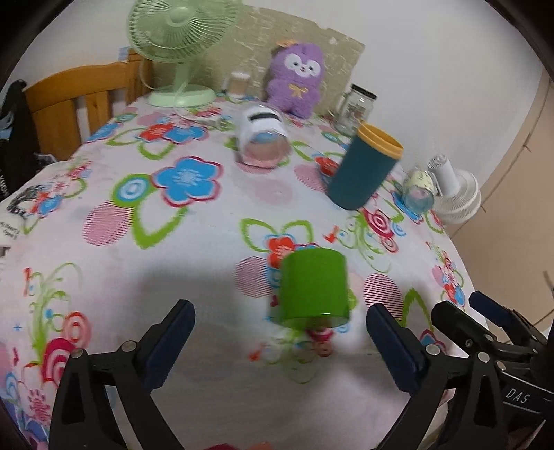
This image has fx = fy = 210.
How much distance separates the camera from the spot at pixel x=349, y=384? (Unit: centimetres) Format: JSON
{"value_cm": 13.5}

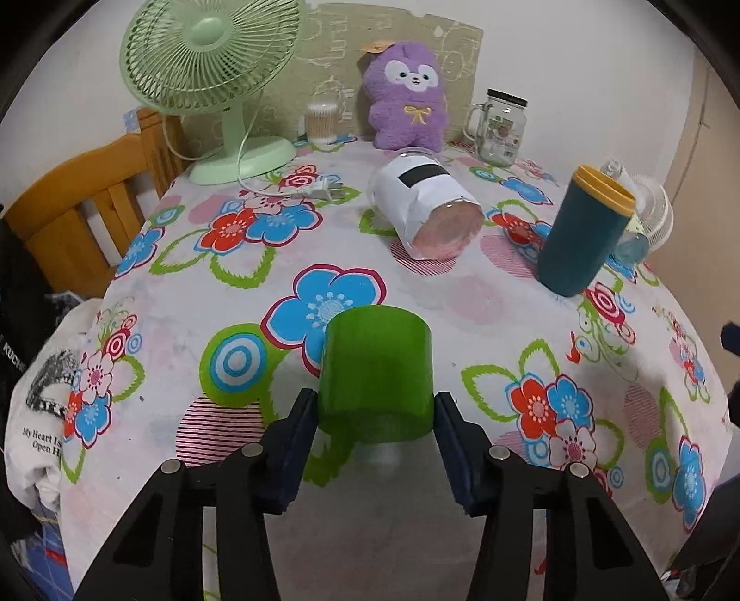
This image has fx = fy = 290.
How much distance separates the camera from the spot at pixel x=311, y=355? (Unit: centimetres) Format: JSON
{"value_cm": 16.1}

